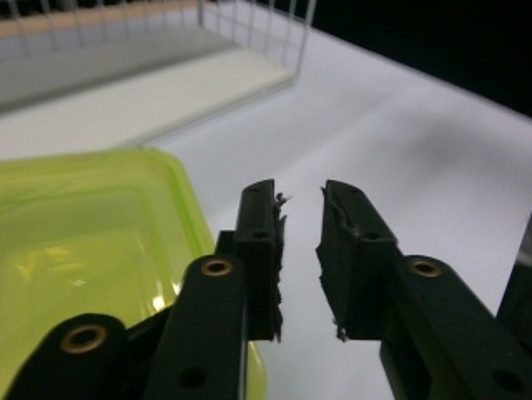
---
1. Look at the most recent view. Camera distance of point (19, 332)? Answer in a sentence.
From where the picture was taken, point (19, 332) is about 16.1 centimeters away.
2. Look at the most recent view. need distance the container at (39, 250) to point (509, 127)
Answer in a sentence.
The real-world distance between the container at (39, 250) and point (509, 127) is approximately 46.1 centimeters.
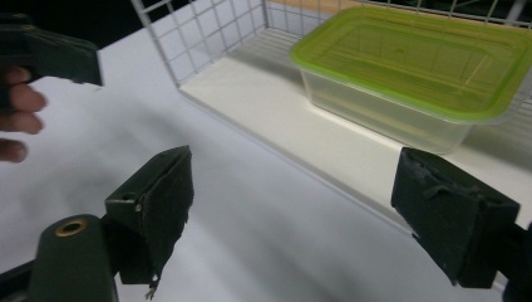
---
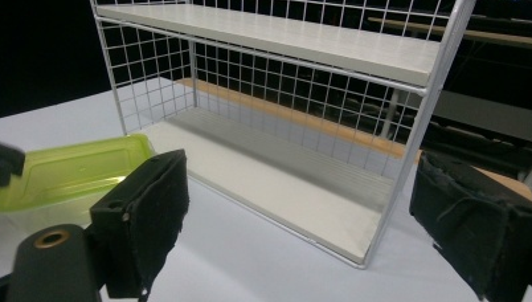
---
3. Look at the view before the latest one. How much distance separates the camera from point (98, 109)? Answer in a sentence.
The scene depth at point (98, 109) is 32.9 centimeters.
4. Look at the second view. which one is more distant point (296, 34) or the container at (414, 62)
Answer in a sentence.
Of the pair point (296, 34) and the container at (414, 62), the one farther out is point (296, 34).
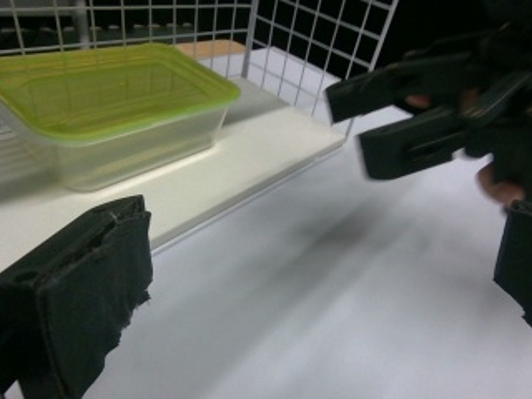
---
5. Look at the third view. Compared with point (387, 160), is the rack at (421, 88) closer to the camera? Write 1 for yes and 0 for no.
1
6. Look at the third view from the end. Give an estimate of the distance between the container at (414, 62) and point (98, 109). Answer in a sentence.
Going straight from the container at (414, 62) to point (98, 109) covers 35.4 centimeters.
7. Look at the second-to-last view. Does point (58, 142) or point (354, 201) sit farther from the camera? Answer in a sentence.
Looking at point (58, 142) and point (354, 201), the one further back is point (58, 142).
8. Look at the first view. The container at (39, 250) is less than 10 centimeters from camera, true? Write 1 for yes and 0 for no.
0
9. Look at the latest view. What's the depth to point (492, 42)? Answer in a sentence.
In camera coordinates, point (492, 42) has a depth of 18.3 centimeters.
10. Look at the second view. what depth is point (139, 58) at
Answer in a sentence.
In camera coordinates, point (139, 58) has a depth of 39.7 centimeters.
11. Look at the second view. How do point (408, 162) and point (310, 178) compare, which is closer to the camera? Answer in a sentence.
Measured from the camera, the closer of point (408, 162) and point (310, 178) is point (408, 162).
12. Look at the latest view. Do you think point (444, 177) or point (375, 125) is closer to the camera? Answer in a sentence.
Point (444, 177) and point (375, 125) differ in depth, and the closer of them is point (444, 177).
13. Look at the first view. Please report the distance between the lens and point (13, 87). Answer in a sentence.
Along the camera's viewing axis, point (13, 87) is 27.9 centimeters out.
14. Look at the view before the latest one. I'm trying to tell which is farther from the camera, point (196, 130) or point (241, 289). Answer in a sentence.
Of point (196, 130) and point (241, 289), the one farther from the camera is point (196, 130).
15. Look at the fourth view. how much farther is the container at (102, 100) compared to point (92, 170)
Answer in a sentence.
The front-to-back separation from point (92, 170) back to the container at (102, 100) is 8.5 centimeters.
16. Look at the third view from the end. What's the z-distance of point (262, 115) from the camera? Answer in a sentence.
From the look of it, point (262, 115) is 25.5 centimeters from the camera.
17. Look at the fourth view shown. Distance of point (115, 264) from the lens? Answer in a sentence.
The scene depth at point (115, 264) is 7.1 centimeters.
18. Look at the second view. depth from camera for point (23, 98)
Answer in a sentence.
From the look of it, point (23, 98) is 17.0 centimeters from the camera.
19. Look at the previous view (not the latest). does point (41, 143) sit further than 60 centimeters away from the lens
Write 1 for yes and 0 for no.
0
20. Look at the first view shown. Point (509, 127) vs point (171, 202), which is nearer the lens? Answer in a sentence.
For point (509, 127) versus point (171, 202), closer to the camera is point (171, 202).
